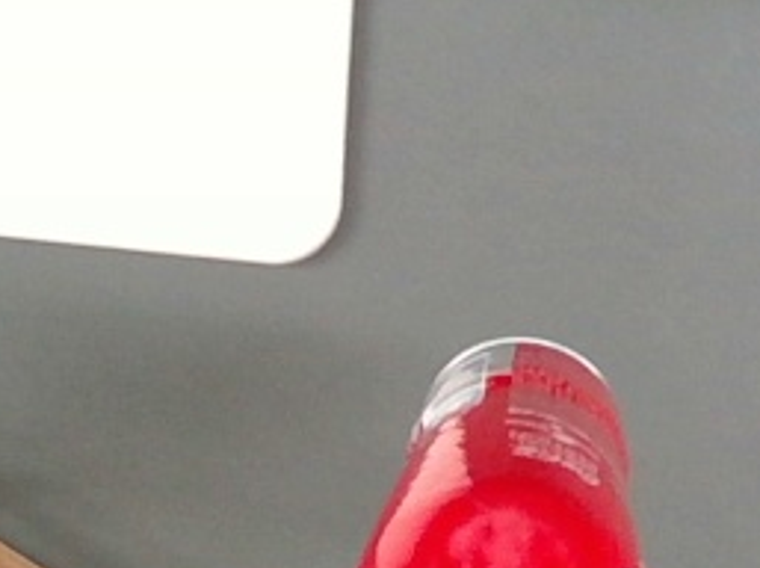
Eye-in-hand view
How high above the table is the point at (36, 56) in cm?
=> 0.0 cm
